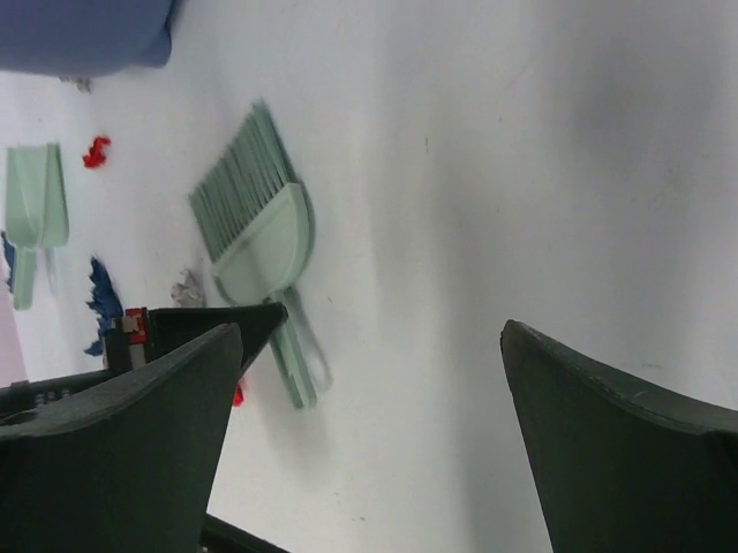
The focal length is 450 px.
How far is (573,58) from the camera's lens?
18.3cm

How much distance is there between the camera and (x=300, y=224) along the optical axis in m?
0.291

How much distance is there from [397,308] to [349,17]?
0.163 metres

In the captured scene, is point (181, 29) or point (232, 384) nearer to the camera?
point (232, 384)

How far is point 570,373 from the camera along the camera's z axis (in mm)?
97

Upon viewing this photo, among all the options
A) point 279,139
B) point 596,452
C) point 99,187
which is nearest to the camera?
point 596,452

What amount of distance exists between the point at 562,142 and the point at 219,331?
15.8 centimetres

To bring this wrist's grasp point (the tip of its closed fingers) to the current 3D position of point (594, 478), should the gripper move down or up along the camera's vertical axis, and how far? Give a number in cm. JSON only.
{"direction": "down", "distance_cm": 2.2}

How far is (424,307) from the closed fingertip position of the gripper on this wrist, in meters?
0.103

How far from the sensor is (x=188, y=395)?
107 millimetres

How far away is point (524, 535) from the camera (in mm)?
234

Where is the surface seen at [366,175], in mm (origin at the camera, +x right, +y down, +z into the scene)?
(-5, -59, 257)

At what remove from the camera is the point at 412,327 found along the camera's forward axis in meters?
0.256

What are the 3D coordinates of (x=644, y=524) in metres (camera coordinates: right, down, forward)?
(0.044, 0.040, 0.073)

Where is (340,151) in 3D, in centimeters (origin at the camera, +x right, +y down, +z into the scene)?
(-2.0, -7.5, 26.5)

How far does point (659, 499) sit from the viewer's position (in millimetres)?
68

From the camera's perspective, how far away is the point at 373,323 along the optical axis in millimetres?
272

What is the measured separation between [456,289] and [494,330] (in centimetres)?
2.8

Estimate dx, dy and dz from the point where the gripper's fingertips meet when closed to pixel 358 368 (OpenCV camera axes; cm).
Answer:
(-0.9, 3.9, 13.7)

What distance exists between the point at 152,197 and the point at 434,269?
293mm

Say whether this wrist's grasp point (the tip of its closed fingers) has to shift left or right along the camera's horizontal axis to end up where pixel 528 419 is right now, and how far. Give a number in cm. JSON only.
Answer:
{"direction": "right", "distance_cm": 4.4}

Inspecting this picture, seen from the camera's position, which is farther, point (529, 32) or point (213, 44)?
point (213, 44)

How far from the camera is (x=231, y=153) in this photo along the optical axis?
1.066ft

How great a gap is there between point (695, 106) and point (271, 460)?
0.351 metres

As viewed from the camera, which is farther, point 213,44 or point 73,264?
point 73,264

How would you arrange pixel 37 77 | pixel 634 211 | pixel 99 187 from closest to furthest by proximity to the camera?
pixel 634 211 → pixel 99 187 → pixel 37 77

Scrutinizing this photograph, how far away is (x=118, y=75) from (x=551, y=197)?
0.405m
